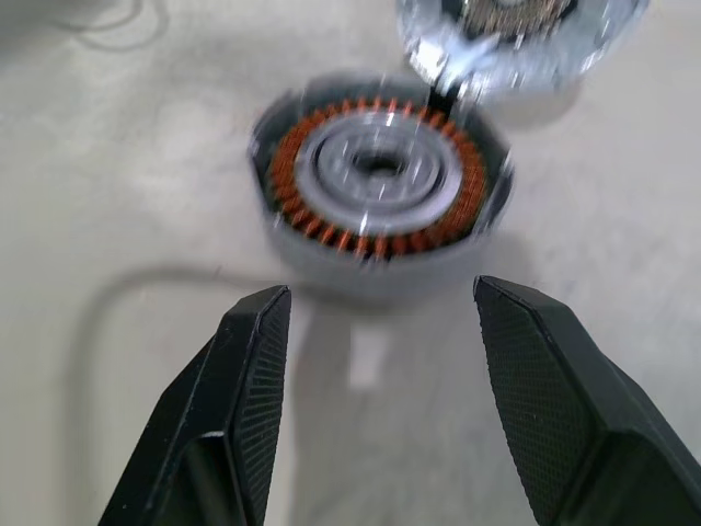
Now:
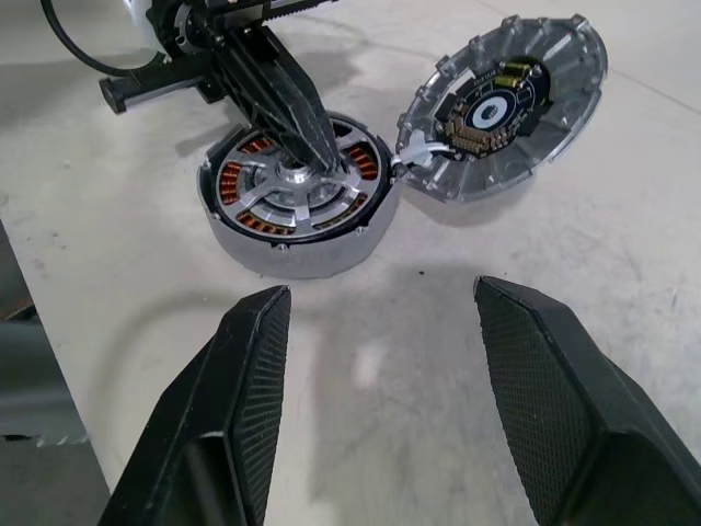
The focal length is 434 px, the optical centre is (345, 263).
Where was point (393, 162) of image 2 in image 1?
moved
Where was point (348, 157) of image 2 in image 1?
moved
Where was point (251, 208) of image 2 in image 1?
moved
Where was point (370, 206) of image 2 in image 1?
moved
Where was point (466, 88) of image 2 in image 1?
moved
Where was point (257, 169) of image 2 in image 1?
moved
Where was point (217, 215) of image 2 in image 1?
moved
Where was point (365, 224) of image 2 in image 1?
moved
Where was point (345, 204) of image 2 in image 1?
moved
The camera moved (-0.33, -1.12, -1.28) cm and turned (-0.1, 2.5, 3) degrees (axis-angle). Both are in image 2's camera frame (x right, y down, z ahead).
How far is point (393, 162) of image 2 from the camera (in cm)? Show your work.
Same point in image 1: it moved, so can't triangulate
Depth by eye ≈ 19.4 cm
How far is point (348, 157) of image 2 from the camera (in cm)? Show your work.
Same point in image 1: it moved, so can't triangulate
Depth by eye ≈ 19.2 cm
